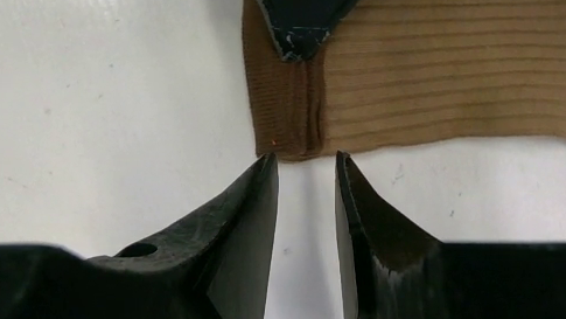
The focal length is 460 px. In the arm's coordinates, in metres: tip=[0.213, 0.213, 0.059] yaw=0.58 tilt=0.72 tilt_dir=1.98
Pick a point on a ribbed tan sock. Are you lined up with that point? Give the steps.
Ribbed tan sock: at (559, 41)
Going straight down, the gripper lands at: (294, 135)
Error right in the picture: about 0.123 m
Error up in the picture: about 0.038 m
Picture right, in the arm's axes = (cos(yaw), sin(yaw)) = (cos(0.58), sin(0.58)) = (0.836, 0.548)
Picture up, in the arm's axes = (-sin(yaw), cos(yaw)) = (-0.548, 0.836)
Move = error right * picture right + error up * picture up = 0.123 * (0.836, 0.548) + 0.038 * (-0.548, 0.836) = (0.082, 0.099) m
Goal = tip + move = (0.213, 0.213) + (0.082, 0.099) = (0.295, 0.312) m
Length of the move = sqrt(0.082^2 + 0.099^2) = 0.129 m
Lined up (within 0.02 m)? 0.129 >= 0.02, so no
